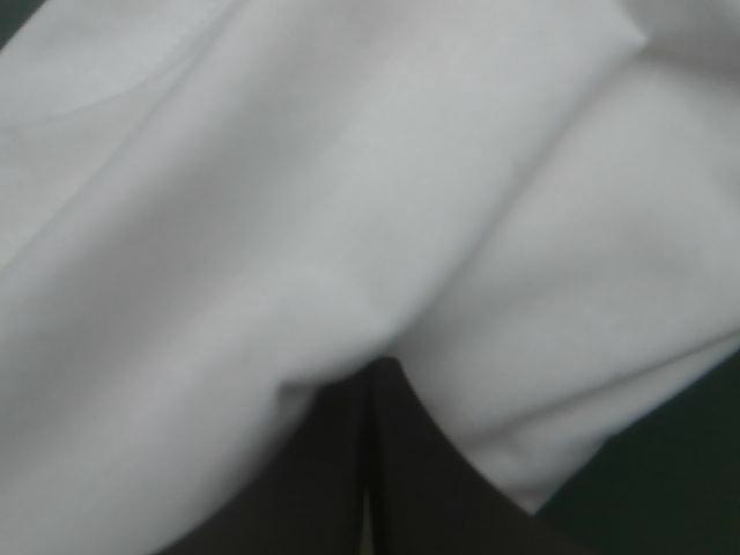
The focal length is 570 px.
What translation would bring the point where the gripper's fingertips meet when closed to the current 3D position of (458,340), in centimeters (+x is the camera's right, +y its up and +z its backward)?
(1.8, 1.2, 0.0)

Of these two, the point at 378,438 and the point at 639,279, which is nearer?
the point at 378,438

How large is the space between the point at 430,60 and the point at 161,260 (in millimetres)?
63

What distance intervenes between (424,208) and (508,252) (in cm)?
2.2

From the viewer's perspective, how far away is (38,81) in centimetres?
10.3

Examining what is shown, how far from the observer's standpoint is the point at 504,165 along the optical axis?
113 millimetres

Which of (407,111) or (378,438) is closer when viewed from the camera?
(378,438)

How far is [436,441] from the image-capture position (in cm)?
8.4

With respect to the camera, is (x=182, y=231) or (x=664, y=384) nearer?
(x=182, y=231)

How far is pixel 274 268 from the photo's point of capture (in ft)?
0.352

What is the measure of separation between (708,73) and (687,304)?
1.95 inches

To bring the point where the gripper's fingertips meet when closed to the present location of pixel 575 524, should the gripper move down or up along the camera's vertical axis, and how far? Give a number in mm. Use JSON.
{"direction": "down", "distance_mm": 32}

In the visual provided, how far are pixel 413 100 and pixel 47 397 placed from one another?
0.086 metres

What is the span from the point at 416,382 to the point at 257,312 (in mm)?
37

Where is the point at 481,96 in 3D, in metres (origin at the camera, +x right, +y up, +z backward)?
(0.023, 0.030, -0.112)

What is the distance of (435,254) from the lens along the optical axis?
11.0 centimetres

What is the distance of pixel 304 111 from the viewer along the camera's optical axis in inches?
4.16

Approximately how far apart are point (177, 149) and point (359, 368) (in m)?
0.052

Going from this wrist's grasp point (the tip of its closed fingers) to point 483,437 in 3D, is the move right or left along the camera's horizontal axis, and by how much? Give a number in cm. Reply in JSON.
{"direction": "right", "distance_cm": 2.4}

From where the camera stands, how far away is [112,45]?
0.339ft

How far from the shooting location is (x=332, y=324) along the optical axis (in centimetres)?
10.6

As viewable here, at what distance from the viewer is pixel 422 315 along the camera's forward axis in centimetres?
11.5

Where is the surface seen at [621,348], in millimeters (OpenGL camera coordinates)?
(54, -21, -122)

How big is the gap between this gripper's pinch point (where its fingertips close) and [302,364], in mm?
22

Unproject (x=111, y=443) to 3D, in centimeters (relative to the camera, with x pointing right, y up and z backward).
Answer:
(-4.5, -3.5, -10.3)
